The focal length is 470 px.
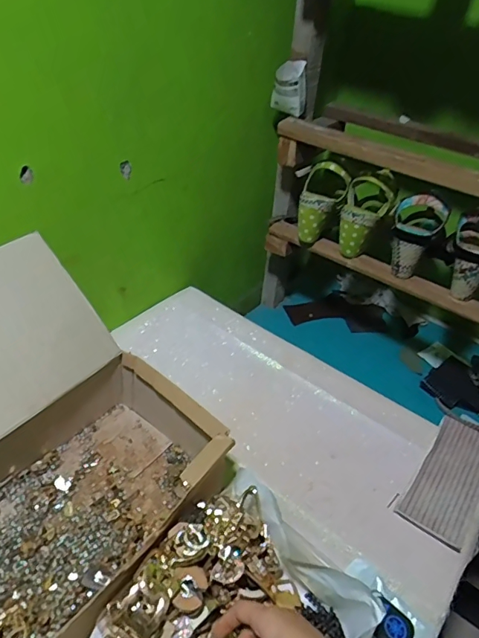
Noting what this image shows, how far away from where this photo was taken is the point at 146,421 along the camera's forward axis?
0.66 meters

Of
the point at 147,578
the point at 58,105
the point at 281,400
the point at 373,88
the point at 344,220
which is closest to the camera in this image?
the point at 147,578

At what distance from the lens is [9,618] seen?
45.2cm

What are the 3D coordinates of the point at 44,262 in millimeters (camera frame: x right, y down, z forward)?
(-241, -71, 579)

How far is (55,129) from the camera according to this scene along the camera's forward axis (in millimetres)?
556

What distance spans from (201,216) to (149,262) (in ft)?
0.45

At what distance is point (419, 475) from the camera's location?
61.6 cm

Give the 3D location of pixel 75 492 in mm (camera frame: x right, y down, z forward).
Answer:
(-200, 211, 569)

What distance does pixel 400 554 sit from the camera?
0.55 m

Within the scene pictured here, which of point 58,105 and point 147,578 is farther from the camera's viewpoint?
point 58,105

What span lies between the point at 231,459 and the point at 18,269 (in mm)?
362

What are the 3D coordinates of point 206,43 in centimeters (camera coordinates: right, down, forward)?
(-4.7, -39.3, 66.6)

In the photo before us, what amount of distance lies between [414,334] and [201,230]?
54.6 centimetres

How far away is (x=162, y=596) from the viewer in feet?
1.33

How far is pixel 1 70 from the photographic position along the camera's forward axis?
0.48 metres

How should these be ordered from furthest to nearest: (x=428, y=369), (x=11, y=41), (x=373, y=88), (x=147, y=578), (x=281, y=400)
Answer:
1. (x=373, y=88)
2. (x=428, y=369)
3. (x=281, y=400)
4. (x=11, y=41)
5. (x=147, y=578)

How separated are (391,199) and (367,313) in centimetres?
37.3

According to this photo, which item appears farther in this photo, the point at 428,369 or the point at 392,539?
the point at 428,369

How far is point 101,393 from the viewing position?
63.9 cm

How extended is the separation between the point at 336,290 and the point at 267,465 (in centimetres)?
63.0

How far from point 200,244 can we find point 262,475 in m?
0.46

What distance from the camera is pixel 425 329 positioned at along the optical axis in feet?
3.49
